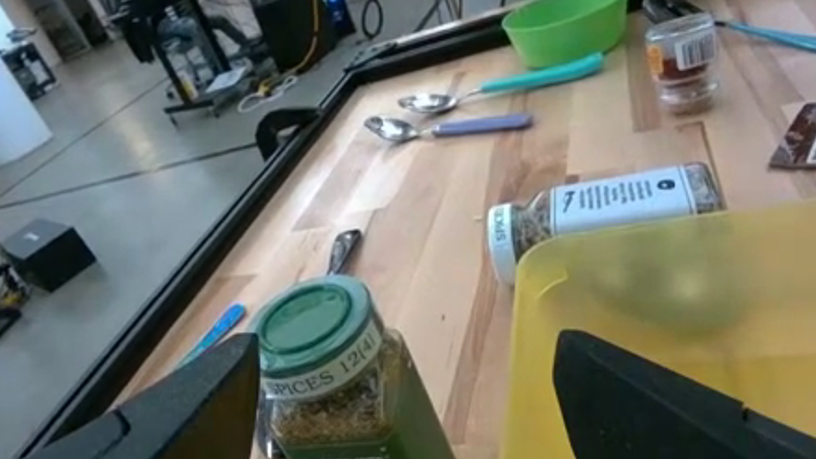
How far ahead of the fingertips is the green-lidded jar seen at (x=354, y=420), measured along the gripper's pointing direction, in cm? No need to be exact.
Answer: 7 centimetres.
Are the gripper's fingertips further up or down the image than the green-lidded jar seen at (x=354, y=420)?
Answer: The gripper's fingertips are further up in the image.
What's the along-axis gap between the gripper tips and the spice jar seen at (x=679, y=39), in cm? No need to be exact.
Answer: 32 centimetres or so.
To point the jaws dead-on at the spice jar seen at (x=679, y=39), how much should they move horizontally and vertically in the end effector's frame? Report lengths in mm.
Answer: Aligning the claw with the spice jar seen at (x=679, y=39) in the gripper's frame takes 203 millimetres right and 52 millimetres up.
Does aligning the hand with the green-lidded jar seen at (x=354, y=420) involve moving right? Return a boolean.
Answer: false
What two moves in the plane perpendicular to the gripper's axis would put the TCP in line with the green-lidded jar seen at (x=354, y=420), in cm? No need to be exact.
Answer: Move the gripper 1 centimetre left and 6 centimetres down.
